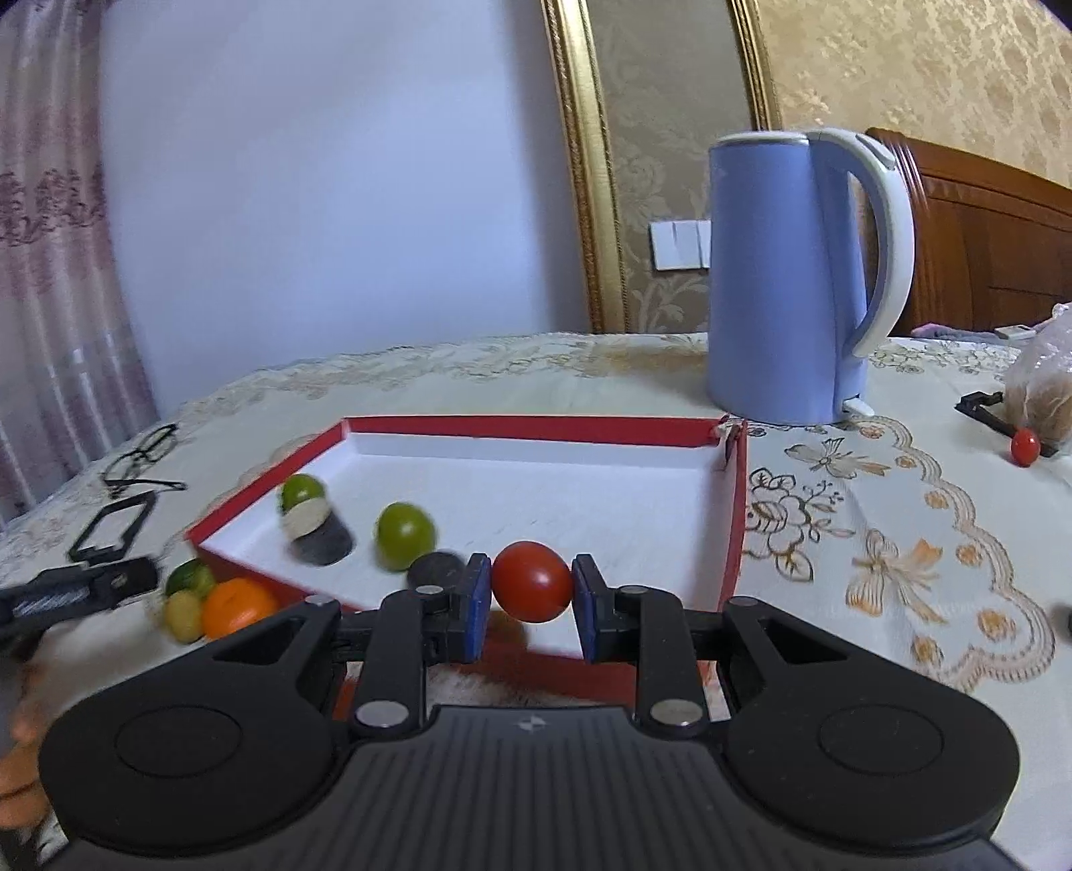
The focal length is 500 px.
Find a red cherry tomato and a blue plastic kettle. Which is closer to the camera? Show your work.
Red cherry tomato: pixel (530, 575), depth ≈ 13.0 cm
Blue plastic kettle: pixel (794, 331), depth ≈ 33.5 cm
Compare the depths: 13.0 < 33.5
Closer to the camera: red cherry tomato
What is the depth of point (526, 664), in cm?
17.4
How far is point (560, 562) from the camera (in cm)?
13.6
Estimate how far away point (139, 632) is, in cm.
23.4
